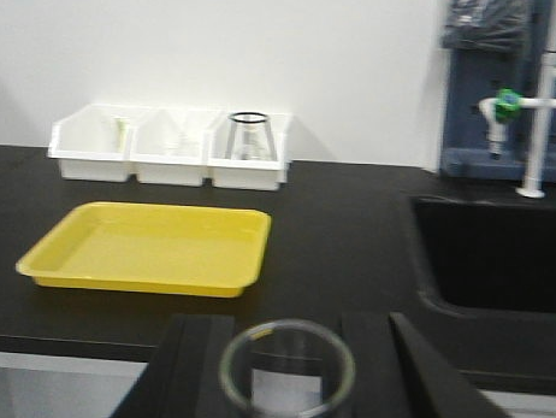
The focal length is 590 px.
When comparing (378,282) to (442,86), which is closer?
(378,282)

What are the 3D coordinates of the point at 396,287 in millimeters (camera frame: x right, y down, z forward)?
(170, 112, 850)

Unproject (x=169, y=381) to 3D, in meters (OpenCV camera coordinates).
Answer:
(-0.018, 0.028, 0.099)

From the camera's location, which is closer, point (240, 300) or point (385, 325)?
point (385, 325)

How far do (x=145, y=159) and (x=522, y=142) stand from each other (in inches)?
31.86

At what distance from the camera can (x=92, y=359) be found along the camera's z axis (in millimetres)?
738

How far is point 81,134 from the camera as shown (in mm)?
1306

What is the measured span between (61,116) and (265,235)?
736mm

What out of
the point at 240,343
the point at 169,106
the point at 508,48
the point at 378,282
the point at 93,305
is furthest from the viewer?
the point at 169,106

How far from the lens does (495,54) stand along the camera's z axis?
4.045 feet

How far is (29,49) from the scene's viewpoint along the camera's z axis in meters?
1.363

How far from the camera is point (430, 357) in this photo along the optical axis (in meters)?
0.104

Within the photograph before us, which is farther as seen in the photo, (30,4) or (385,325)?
(30,4)

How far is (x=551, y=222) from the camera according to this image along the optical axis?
1156 millimetres

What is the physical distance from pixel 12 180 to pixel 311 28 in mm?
704

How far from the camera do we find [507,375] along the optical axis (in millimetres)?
682

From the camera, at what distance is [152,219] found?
1.018 m

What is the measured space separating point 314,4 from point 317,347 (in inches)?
49.06

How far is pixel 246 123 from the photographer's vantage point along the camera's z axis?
1.227 m

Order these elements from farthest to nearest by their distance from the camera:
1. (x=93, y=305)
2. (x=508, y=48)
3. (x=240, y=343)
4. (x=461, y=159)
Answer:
(x=461, y=159), (x=508, y=48), (x=93, y=305), (x=240, y=343)

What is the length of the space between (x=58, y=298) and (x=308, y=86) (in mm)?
748

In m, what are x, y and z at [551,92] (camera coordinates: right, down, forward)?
(0.519, -0.222, 1.122)

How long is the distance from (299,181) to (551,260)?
1.740ft
